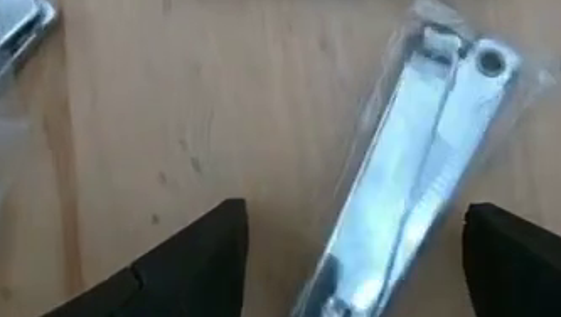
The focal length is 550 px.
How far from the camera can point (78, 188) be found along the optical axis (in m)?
0.110

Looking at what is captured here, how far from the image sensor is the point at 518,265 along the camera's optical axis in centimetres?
8.3

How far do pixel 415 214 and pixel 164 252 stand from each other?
49 mm

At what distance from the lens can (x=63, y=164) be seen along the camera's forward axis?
4.34 inches

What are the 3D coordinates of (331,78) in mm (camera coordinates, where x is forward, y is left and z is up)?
(111, -10, 16)

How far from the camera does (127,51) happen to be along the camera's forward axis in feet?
0.368

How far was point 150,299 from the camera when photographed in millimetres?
67

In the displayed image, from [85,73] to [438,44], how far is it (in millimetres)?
72

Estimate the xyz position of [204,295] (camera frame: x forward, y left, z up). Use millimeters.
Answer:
(77, 10, -19)

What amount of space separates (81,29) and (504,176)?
3.60 inches

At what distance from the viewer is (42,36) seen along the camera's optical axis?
0.112 metres

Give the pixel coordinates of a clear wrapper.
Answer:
(406, 186)

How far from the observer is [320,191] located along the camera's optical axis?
0.108 metres

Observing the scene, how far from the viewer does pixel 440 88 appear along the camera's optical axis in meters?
0.106

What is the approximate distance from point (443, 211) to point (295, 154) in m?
0.031
